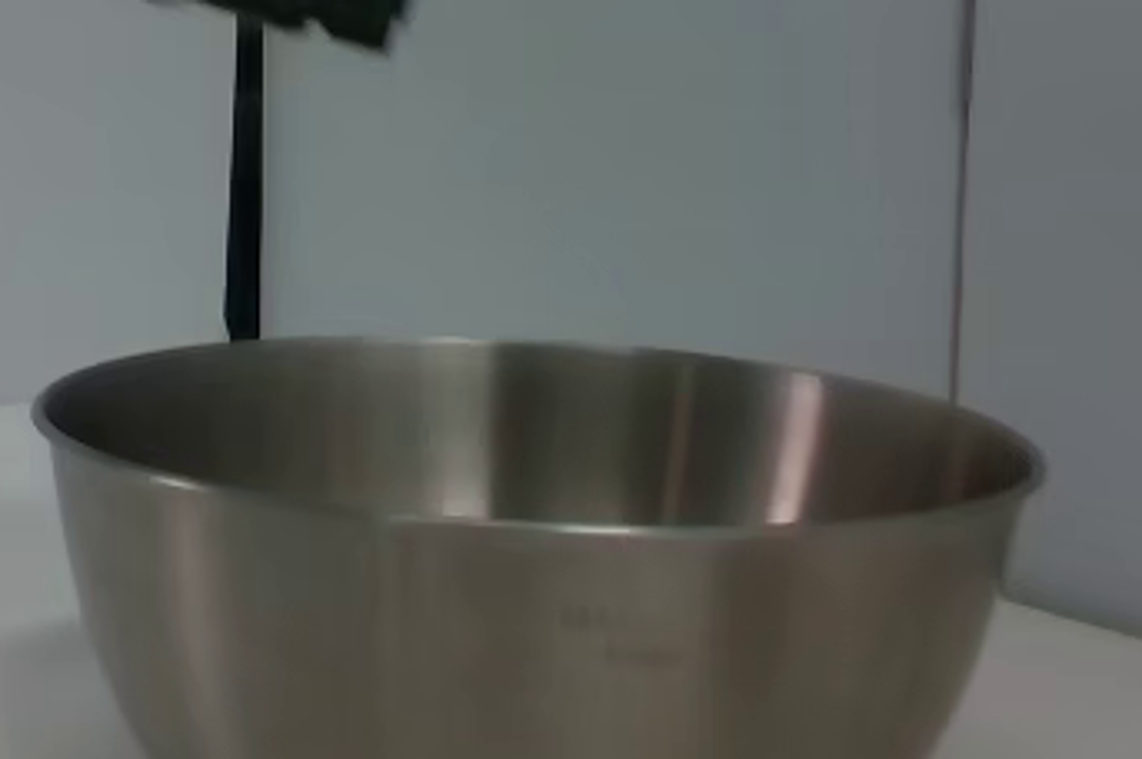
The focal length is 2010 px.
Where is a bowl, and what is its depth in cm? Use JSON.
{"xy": [497, 627], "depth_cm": 38.0}
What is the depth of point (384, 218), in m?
0.948
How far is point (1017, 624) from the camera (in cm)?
65.7
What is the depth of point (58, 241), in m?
0.987
